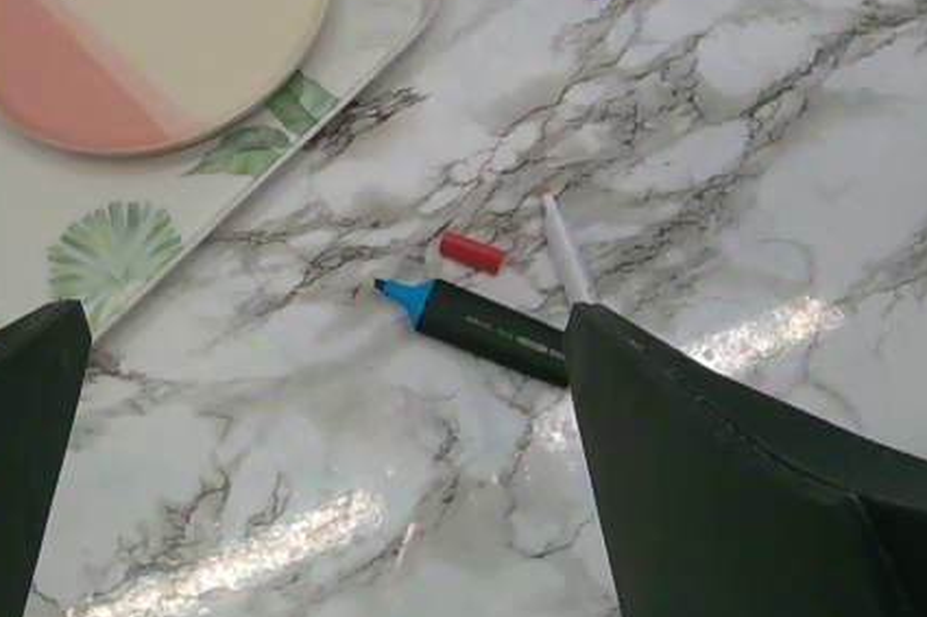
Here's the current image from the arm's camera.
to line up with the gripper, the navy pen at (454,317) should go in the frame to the left.
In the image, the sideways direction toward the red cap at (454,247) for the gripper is right.
